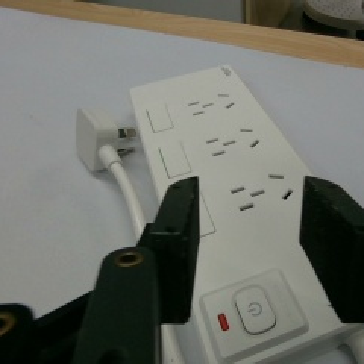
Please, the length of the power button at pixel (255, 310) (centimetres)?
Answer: About 1.9 centimetres.
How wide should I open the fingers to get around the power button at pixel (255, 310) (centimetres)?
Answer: About 1.3 centimetres.
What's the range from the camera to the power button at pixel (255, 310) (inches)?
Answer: About 5.3 inches.
